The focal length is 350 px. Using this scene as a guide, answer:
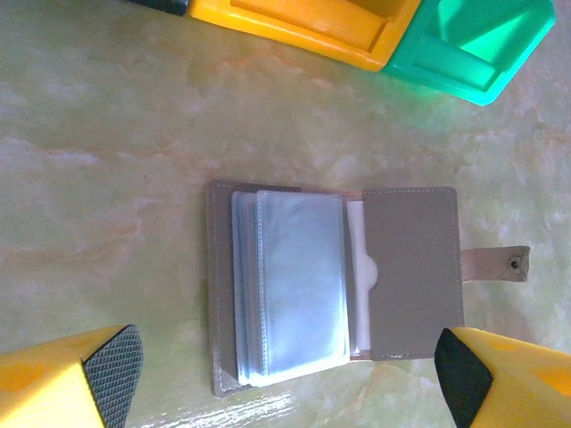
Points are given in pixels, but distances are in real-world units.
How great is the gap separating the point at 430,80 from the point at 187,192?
17.9cm

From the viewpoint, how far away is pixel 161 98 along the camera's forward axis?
0.174 meters

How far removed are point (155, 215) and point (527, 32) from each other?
282 mm

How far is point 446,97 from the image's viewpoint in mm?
300

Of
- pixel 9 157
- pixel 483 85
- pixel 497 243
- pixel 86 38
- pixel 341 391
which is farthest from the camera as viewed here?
pixel 497 243

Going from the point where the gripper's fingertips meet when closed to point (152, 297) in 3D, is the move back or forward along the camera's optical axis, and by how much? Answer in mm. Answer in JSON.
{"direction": "forward", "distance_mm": 65}

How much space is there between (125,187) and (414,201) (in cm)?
16.2

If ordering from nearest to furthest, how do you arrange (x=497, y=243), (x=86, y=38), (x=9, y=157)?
(x=9, y=157) → (x=86, y=38) → (x=497, y=243)

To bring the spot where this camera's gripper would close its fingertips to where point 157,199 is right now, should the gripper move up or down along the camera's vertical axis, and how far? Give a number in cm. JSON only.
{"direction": "up", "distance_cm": 3.7}

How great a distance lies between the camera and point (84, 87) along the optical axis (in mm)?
156

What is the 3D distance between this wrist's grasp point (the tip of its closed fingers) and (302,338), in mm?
94

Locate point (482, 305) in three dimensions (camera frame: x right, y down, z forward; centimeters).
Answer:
(16.2, 7.6, 28.7)

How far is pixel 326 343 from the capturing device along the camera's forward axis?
190mm

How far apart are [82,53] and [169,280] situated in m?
0.111

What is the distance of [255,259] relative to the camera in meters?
0.179

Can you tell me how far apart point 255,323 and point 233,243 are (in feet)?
0.135

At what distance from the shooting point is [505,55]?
261 mm

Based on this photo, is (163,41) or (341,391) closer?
(163,41)

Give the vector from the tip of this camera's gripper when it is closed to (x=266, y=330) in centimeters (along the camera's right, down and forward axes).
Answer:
(-1.1, 2.8, 7.8)

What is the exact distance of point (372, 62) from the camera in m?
0.209

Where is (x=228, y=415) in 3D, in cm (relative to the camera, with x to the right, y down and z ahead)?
(-2.8, 9.9, 17.1)

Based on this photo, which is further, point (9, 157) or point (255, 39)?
point (255, 39)

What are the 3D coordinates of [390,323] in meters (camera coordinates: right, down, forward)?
(0.063, 0.066, 0.210)

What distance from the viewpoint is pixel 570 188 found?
40.4 centimetres

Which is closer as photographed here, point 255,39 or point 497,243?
point 255,39

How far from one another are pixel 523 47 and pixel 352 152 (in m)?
0.151

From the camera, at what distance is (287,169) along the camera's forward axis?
0.207 m
